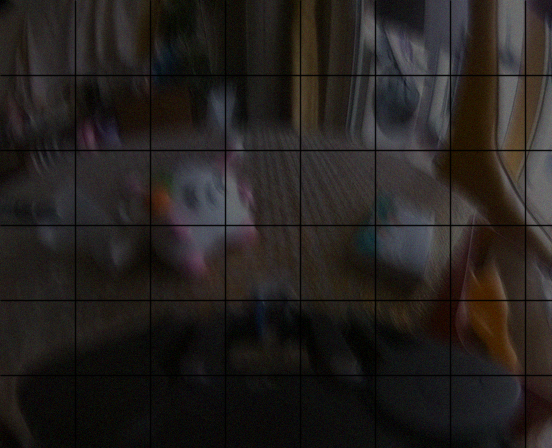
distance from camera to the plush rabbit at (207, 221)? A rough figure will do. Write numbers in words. Two hundred nineteen millimetres
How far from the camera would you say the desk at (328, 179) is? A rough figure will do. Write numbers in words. Three hundred ninety-two millimetres
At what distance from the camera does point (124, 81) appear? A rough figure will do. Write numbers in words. One thousand three hundred ninety-seven millimetres
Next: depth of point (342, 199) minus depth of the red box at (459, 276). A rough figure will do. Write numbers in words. One hundred seventy-six millimetres
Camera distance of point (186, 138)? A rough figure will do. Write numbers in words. Five hundred forty-eight millimetres
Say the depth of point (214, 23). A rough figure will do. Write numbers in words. One thousand two hundred forty-seven millimetres
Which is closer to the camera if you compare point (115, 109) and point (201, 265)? Point (201, 265)
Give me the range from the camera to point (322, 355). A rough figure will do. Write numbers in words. Sixty-two millimetres
